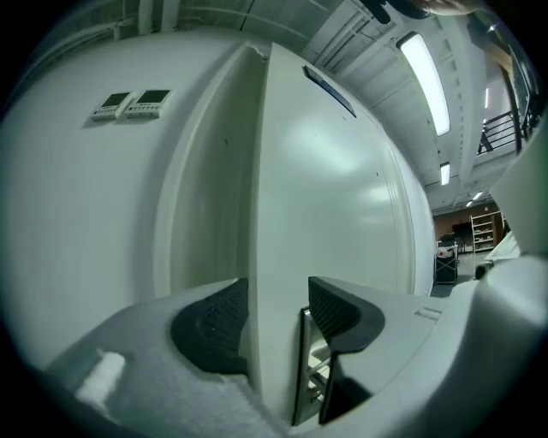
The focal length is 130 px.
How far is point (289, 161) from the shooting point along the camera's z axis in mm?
165

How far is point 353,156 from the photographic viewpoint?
284 millimetres

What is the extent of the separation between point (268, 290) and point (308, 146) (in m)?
0.212

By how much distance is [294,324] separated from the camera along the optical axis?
0.406 ft

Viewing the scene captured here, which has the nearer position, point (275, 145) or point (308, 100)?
point (275, 145)

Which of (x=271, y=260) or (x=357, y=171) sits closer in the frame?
(x=271, y=260)

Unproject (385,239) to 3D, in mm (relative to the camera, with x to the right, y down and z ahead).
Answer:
(335, 72, 317)

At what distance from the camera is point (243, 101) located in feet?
0.705

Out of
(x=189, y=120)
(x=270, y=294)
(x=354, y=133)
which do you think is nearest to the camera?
(x=270, y=294)

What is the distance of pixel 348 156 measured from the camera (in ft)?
0.873

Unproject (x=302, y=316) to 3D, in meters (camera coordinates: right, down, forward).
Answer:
(0.033, 0.121, 0.129)

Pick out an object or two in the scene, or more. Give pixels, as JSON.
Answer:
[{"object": "metal plate", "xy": [304, 367]}]

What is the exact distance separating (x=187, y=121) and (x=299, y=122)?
0.196 m

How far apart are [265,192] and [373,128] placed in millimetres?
854

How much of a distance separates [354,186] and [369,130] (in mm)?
505

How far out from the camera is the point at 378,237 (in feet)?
0.939

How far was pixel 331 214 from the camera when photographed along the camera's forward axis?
190 millimetres

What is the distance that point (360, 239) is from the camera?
8.92 inches
